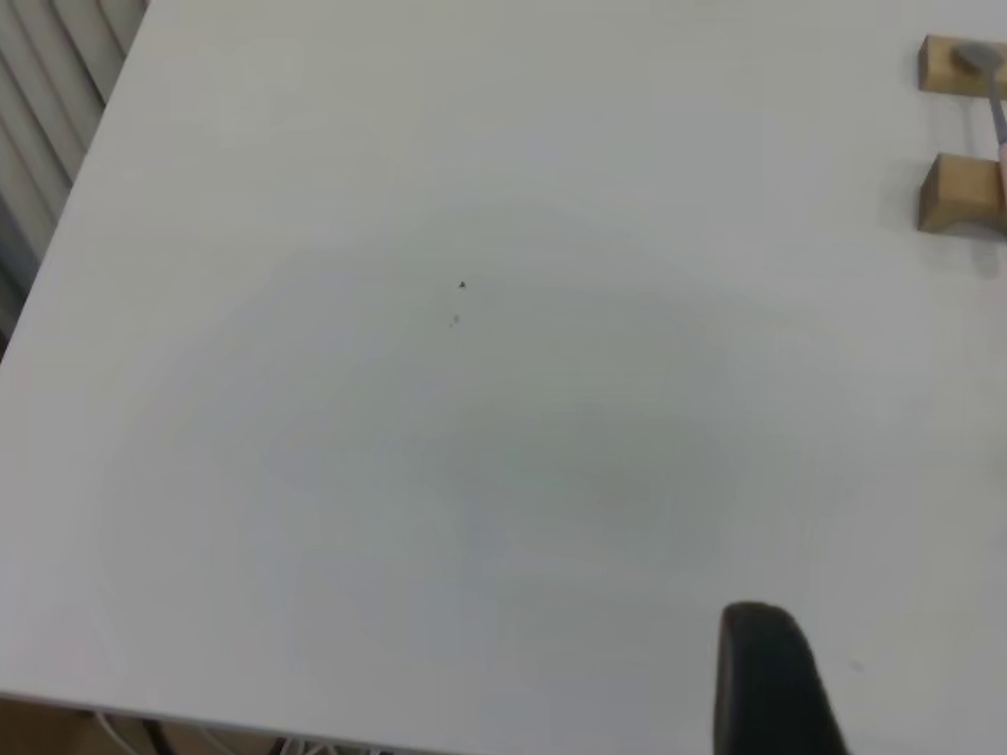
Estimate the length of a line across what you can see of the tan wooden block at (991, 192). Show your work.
True size: about 3.2 cm
Endpoints: (986, 225), (996, 162)
Size in the image = sqrt((996 - 986)^2 + (225 - 162)^2) = 64 px
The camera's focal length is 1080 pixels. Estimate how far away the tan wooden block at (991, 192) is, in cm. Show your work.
Depth = focal length * true size / size in the image = 1080 * 3.2 / 64 = 54.0 cm
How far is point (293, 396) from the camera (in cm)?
53.4
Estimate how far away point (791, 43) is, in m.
0.646
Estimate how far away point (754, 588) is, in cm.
49.0
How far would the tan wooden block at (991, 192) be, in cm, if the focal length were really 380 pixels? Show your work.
Depth = focal length * true size / size in the image = 380 * 3.2 / 64 = 19.0 cm
